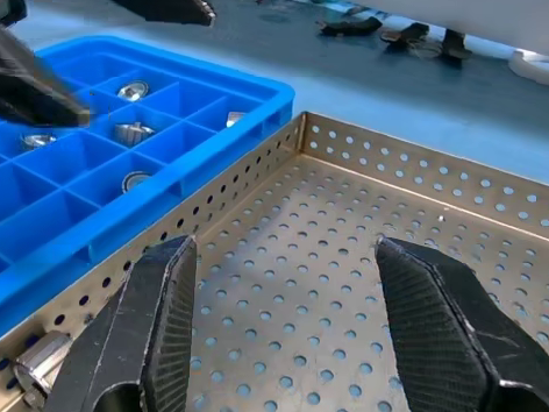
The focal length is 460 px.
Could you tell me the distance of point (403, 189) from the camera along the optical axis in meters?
0.38

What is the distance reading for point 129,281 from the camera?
0.252ft

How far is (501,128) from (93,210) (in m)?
0.40

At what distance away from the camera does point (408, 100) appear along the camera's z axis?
1.701 ft

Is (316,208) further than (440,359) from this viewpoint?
Yes

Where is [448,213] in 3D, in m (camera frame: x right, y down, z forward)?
(0.130, 0.006, 0.361)

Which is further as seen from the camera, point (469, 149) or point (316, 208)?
point (469, 149)

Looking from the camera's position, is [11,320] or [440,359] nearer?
[440,359]

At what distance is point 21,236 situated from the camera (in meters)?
0.25

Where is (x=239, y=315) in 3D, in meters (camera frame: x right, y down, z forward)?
(-0.021, 0.062, 0.259)

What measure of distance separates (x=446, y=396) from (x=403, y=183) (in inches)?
12.58

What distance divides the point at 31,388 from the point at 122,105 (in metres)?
0.25

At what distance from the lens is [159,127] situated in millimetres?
368

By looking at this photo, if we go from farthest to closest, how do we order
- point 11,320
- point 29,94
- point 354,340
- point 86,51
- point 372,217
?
point 86,51 → point 372,217 → point 354,340 → point 11,320 → point 29,94

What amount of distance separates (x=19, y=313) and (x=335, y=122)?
0.28m

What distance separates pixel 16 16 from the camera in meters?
0.18

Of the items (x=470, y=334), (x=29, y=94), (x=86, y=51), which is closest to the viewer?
(x=470, y=334)

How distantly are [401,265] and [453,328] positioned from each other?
2.4 centimetres

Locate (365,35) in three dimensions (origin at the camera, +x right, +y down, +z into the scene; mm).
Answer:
(138, -260, 721)

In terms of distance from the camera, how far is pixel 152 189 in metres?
0.25

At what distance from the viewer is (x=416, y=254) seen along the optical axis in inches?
3.56

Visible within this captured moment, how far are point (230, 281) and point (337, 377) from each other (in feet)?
0.28

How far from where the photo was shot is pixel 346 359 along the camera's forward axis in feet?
0.80
